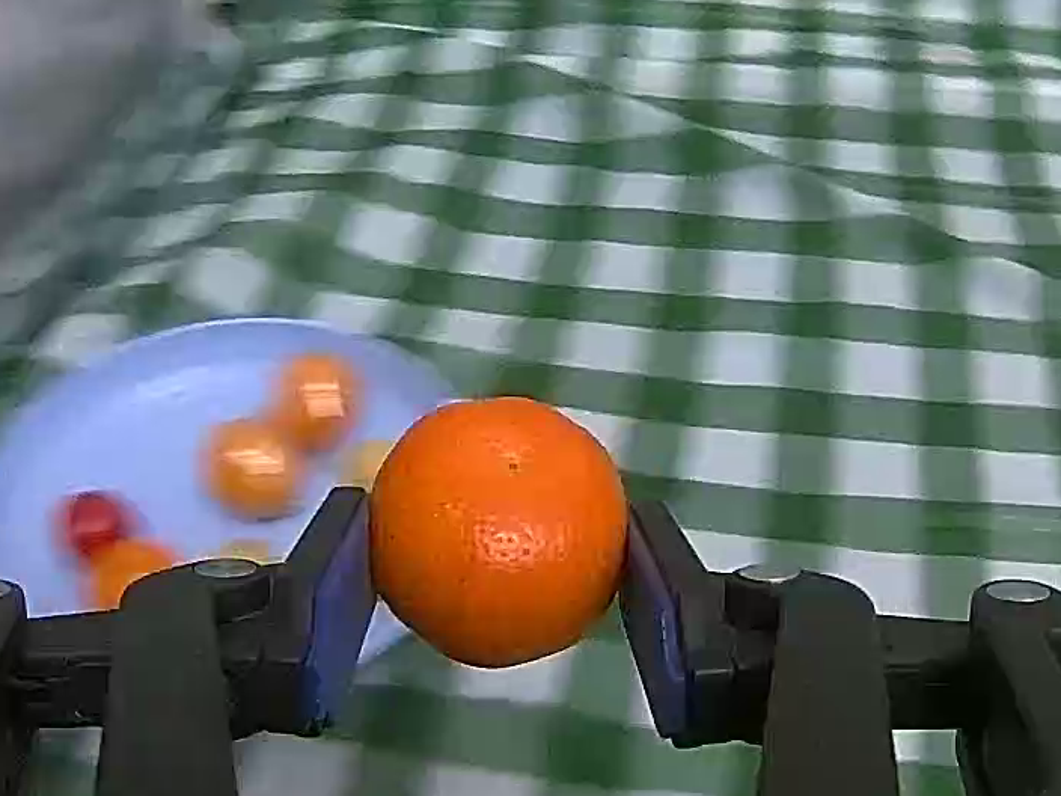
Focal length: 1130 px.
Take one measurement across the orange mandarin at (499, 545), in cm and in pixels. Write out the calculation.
Physical span ≈ 3.4 cm
Edge pixels: (499, 397), (499, 668)
Span in the image = 668 - 397 = 271 px
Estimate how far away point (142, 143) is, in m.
0.622
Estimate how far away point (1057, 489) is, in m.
0.407
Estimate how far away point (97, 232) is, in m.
0.558
